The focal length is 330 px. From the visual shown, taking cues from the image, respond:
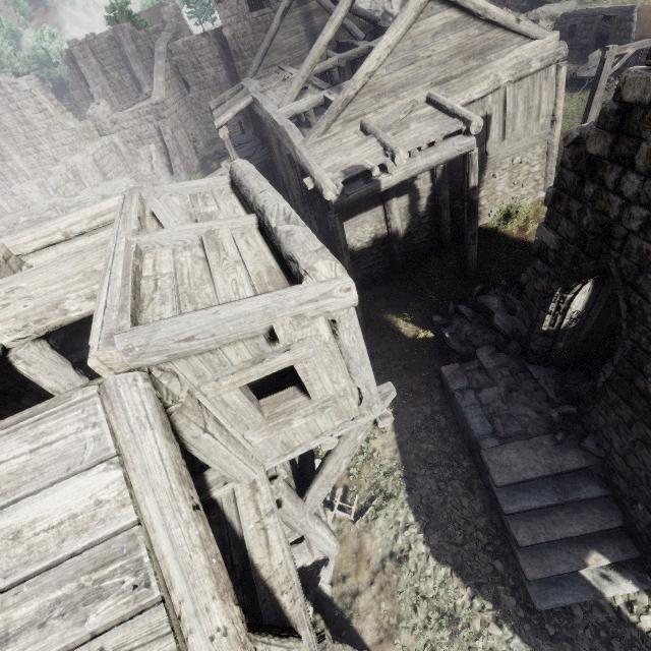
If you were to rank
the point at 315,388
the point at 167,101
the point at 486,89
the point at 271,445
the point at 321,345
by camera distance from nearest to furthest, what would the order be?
1. the point at 321,345
2. the point at 315,388
3. the point at 271,445
4. the point at 486,89
5. the point at 167,101

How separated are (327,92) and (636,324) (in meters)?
13.2

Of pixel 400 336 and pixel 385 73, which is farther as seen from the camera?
pixel 400 336

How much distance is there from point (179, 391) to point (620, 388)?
7.80 meters

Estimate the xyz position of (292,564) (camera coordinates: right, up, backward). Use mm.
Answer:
(-419, -3026, -4129)

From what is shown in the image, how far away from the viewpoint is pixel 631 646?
20.6ft

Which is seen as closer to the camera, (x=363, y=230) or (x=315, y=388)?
(x=315, y=388)

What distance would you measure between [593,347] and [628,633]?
19.5 ft

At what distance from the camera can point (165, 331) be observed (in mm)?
3051

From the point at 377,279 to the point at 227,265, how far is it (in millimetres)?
10714

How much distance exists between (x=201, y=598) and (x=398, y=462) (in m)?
8.01

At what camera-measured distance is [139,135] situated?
2583cm

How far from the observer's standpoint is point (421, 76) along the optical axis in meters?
9.95

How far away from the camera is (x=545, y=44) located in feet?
34.1

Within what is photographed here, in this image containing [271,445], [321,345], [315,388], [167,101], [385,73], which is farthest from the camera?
[167,101]

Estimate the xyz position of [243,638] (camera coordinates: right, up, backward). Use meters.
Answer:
(-0.61, -2.34, -2.44)

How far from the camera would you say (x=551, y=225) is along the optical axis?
7.05m

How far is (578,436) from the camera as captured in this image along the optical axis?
7.71 meters

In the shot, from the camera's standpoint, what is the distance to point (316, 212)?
37.1 ft

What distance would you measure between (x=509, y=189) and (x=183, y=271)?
46.0ft

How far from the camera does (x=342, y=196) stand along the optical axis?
362 inches

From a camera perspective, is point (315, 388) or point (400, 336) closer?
point (315, 388)

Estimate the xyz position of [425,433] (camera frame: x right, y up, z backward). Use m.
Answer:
(3.02, -3.26, -9.80)
